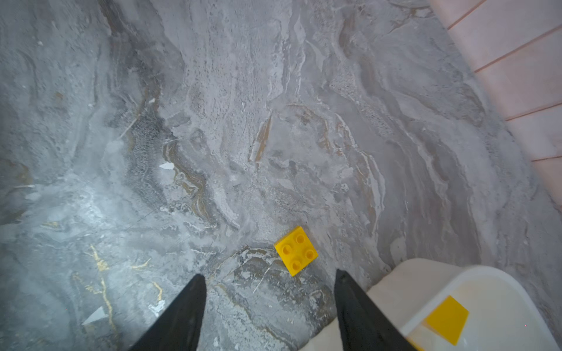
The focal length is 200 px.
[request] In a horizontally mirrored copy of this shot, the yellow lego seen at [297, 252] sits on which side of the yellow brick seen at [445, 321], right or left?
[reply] Right
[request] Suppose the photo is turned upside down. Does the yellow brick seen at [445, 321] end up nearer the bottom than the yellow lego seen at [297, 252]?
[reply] No
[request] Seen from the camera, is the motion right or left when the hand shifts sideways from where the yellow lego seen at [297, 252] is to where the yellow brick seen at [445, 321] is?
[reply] Right
